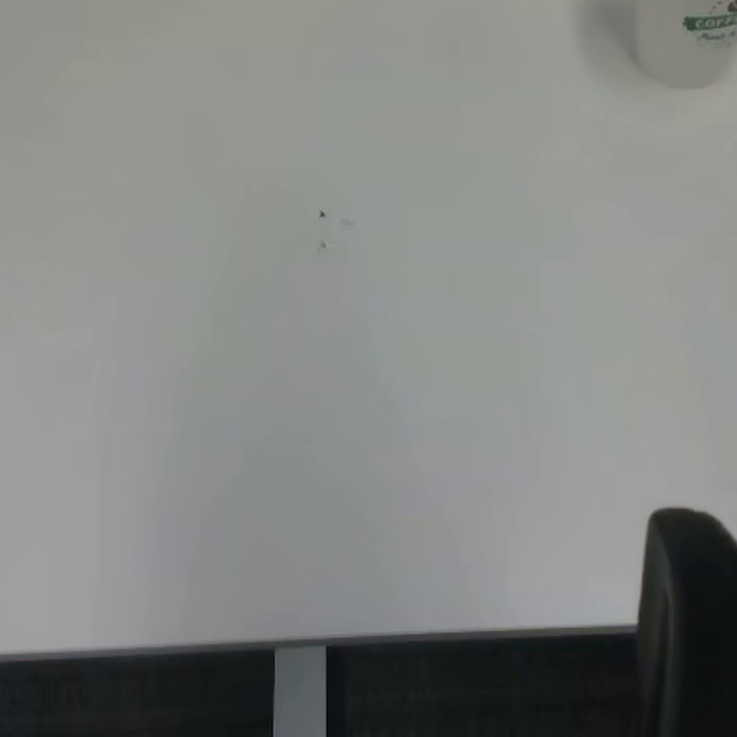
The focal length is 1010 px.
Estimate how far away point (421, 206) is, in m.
0.576
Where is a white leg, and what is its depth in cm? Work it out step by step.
Position in the image: (298, 694)
Edges: (274, 691), (325, 691)
Size in the image = 325 - 274 = 51 px
Physical size: about 5.8 cm
Depth = focal length * physical size / size in the image = 1010 * 5.8 / 51 = 114.9 cm
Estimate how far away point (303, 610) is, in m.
0.473
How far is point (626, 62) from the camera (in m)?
0.621
